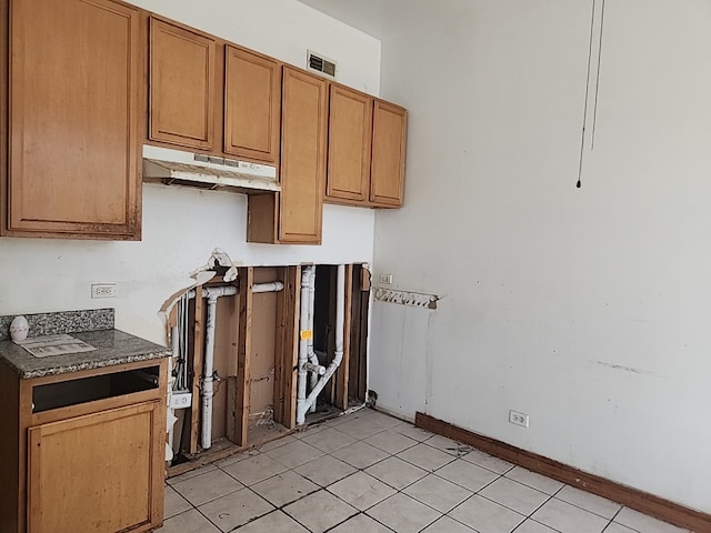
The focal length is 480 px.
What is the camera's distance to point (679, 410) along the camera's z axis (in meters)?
2.61

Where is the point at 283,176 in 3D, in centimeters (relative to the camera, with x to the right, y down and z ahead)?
(-45, -56, 298)

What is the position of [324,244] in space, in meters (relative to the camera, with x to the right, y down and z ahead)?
(-0.24, -0.17, 3.74)

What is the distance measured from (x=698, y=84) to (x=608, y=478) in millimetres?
2262

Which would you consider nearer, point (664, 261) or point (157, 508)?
point (157, 508)

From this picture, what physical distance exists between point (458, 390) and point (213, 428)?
5.89 feet

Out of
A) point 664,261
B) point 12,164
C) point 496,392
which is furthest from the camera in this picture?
point 496,392

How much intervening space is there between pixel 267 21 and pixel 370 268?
2.03m

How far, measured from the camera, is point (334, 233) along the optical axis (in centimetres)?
382

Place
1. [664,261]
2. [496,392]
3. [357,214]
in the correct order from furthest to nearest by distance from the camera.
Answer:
1. [357,214]
2. [496,392]
3. [664,261]

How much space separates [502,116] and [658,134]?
3.18 ft

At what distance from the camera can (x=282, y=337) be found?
12.0 ft

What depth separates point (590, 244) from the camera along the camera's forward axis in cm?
291

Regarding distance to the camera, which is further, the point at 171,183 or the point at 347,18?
the point at 347,18

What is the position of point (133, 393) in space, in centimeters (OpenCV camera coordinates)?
(-98, 56, 212)

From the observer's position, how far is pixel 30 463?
1.83 meters

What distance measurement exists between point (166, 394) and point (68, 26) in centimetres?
169

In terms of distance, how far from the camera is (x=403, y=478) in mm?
2998

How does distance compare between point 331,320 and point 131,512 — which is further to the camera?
point 331,320

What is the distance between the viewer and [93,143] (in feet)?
7.16

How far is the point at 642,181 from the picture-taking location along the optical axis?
2713 mm

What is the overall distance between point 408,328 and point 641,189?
1.92 m

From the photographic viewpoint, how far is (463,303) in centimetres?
353
